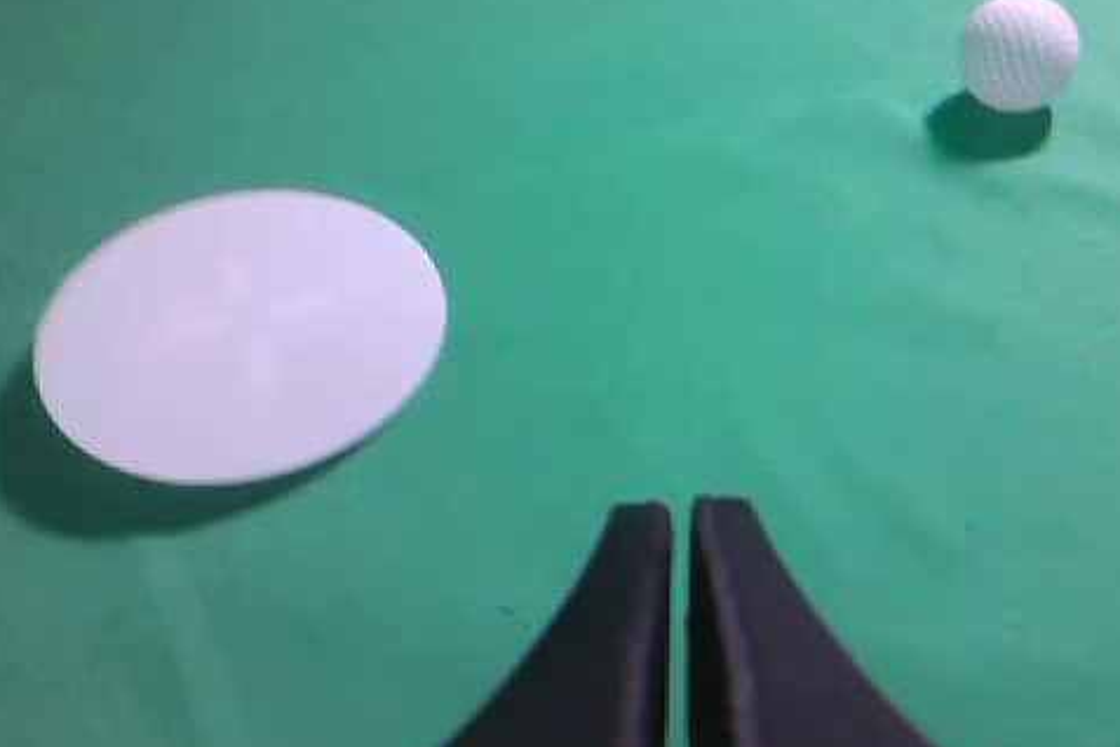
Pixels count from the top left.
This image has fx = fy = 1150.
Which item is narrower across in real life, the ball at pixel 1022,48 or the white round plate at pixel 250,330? ball
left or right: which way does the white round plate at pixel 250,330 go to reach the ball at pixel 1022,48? right
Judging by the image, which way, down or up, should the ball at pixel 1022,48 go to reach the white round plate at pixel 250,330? down
